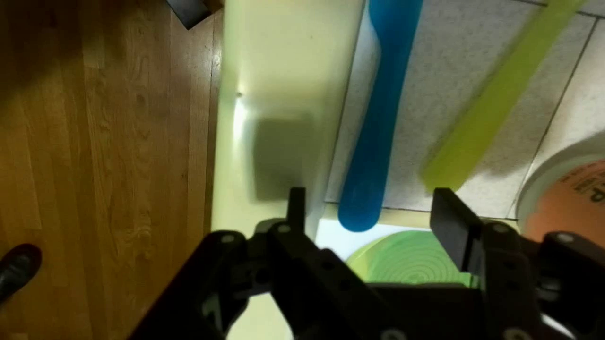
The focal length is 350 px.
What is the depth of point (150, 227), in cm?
120.6
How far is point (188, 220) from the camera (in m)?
1.209
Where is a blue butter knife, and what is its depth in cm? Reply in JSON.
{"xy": [385, 104], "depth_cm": 16.0}
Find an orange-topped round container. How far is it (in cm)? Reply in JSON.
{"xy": [574, 203], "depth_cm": 15.9}
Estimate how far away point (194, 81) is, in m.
1.009
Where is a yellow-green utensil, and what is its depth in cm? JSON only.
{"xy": [496, 109], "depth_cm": 16.9}
